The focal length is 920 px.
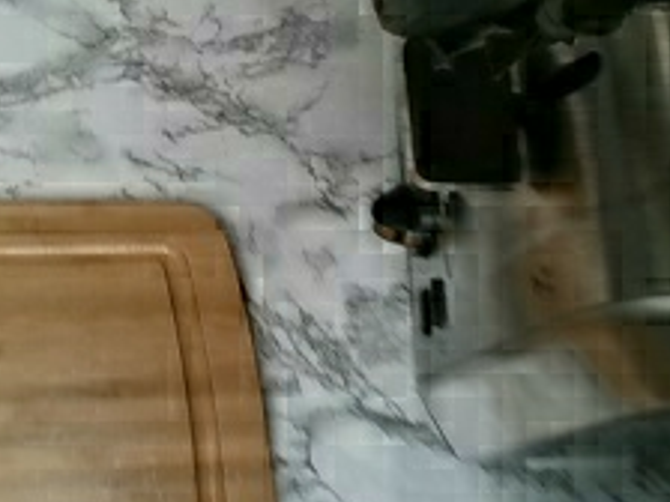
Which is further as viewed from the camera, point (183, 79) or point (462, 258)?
point (183, 79)

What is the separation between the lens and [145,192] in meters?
0.360

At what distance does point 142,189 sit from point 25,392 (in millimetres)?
90

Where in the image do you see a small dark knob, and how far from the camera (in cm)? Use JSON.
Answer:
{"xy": [411, 213], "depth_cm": 30.6}

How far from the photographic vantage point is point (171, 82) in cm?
37.3

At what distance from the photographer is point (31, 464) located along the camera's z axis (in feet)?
1.023

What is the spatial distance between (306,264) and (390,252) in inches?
1.34

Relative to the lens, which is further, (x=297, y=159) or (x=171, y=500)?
(x=297, y=159)

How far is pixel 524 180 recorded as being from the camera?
23.0cm

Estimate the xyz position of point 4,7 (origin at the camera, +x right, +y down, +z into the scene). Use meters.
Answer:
(-0.135, -0.099, 0.371)

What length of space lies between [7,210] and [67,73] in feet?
0.222

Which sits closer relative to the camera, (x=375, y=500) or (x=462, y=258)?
(x=462, y=258)

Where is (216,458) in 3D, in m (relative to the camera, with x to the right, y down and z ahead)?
(-0.041, 0.072, 0.323)

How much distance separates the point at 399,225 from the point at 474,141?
8.3 centimetres

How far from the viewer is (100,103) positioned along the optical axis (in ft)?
1.201

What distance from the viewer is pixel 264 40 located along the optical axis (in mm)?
384

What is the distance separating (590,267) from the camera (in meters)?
0.208

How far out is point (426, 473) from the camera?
13.72 inches
